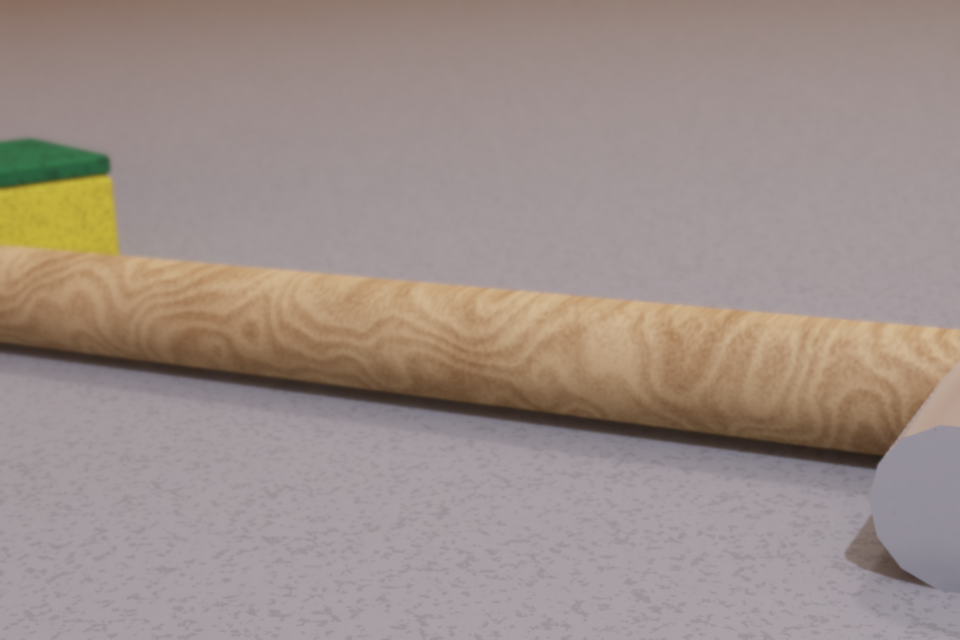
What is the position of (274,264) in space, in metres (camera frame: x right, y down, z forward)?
(-0.064, -0.017, 0.470)

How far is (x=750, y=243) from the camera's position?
47.4cm

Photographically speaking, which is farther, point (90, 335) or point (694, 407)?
point (90, 335)

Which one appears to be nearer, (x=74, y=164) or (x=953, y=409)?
(x=953, y=409)

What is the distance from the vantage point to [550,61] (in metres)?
1.123

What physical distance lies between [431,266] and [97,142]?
0.367 meters

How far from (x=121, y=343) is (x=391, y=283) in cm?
7.2

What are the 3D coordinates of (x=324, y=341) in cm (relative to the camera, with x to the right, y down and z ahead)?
(-3.4, 0.5, 32.5)

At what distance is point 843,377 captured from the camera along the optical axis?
27.3 centimetres

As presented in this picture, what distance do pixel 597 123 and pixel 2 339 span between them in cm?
44.4

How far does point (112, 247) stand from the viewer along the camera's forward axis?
0.474 meters

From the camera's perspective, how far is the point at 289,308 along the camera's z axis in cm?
33.0

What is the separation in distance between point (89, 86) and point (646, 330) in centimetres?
84.9

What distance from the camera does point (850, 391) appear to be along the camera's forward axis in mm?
272

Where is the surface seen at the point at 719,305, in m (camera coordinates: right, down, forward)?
(0.064, -0.004, 0.400)

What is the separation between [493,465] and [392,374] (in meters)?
0.042

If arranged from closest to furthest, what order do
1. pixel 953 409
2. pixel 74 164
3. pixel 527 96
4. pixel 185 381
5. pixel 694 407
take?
1. pixel 953 409
2. pixel 694 407
3. pixel 185 381
4. pixel 74 164
5. pixel 527 96

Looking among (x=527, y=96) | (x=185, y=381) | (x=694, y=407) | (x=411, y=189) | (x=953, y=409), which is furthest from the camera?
(x=527, y=96)

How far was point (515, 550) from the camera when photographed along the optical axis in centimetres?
24.8

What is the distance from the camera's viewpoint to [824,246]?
1.529ft

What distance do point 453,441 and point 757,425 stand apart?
61 millimetres

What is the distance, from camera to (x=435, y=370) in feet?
1.030
